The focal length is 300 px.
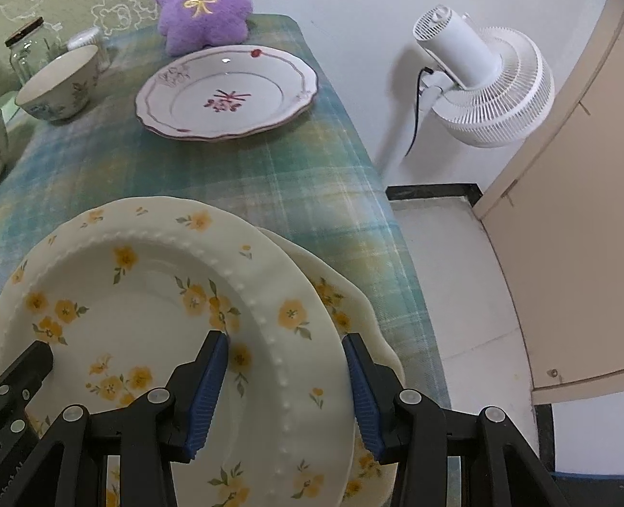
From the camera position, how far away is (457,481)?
139 mm

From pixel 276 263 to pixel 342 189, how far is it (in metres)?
0.128

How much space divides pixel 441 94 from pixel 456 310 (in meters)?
0.763

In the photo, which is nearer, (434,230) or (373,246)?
(373,246)

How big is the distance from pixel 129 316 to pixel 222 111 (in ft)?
0.694

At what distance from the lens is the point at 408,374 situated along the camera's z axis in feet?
0.561

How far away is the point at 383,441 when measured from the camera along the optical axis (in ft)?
0.218

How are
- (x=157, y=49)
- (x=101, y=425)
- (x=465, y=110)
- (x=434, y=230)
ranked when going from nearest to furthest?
(x=101, y=425) < (x=157, y=49) < (x=465, y=110) < (x=434, y=230)

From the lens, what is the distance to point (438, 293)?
39.16 inches

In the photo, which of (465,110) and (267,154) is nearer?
(267,154)

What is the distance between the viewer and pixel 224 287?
0.117 metres

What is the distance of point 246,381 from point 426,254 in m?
1.055

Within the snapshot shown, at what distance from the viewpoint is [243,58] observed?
275mm

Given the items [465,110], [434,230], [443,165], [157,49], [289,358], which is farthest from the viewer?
[434,230]

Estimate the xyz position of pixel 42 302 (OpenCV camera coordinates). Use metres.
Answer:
(-0.146, 0.026, 0.109)

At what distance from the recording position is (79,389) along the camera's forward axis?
10.7 cm

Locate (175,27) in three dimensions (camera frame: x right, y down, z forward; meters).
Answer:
(-0.173, -0.310, 0.279)

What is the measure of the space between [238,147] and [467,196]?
1.243 metres

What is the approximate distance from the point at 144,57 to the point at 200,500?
50.2cm

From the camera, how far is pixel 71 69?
23.2 cm

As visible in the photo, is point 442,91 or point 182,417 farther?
point 442,91

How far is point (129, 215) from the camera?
127 mm

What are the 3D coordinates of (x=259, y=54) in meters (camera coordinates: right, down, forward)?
(-0.053, -0.224, 0.274)
